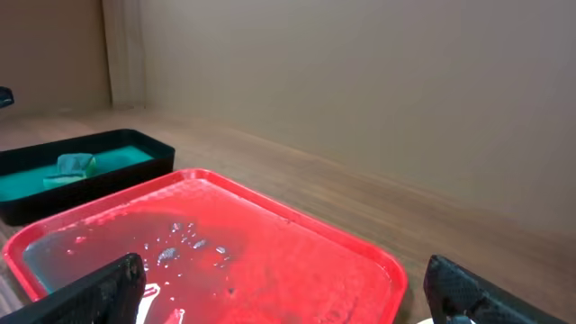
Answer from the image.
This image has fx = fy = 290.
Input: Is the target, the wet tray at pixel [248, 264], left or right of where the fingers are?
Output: The wet tray at pixel [248, 264] lies to the gripper's left.
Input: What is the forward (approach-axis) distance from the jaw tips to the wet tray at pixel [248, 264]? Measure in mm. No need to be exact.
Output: Along where the gripper points, the separation between its tips and the wet tray at pixel [248, 264] is 198 mm.
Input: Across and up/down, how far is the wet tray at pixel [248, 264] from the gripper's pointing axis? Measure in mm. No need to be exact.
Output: To center the wet tray at pixel [248, 264] on the tool axis, the gripper moves 46 mm to the left and 190 mm down.
